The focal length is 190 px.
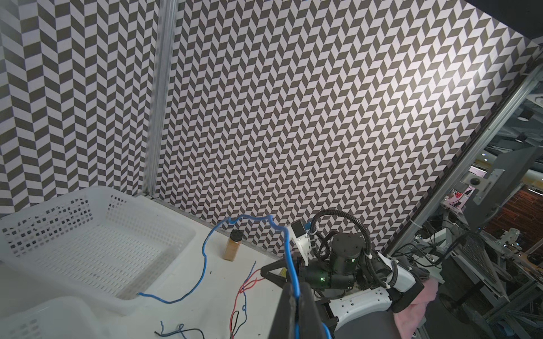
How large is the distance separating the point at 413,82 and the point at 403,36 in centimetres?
11.8

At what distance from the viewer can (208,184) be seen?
78.6 cm

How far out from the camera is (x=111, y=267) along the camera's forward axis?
1.717 ft

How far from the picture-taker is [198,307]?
0.522 meters

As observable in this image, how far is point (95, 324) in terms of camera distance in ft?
1.132

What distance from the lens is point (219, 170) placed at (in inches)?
29.82

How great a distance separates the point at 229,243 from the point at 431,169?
72.3 cm

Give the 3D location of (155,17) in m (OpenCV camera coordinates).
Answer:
(-0.390, -0.449, 0.547)

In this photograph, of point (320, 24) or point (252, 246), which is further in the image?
point (252, 246)

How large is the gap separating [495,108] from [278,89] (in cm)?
64.5

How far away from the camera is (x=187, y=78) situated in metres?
0.653

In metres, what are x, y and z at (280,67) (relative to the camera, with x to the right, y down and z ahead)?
(-0.032, -0.346, 0.597)

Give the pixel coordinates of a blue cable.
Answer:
[202,249]

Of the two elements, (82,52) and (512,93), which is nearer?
(82,52)

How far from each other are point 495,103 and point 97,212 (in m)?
1.233

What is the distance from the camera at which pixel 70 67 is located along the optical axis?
0.424 metres

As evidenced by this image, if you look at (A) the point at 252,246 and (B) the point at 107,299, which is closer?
(B) the point at 107,299

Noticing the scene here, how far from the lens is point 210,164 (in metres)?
0.755
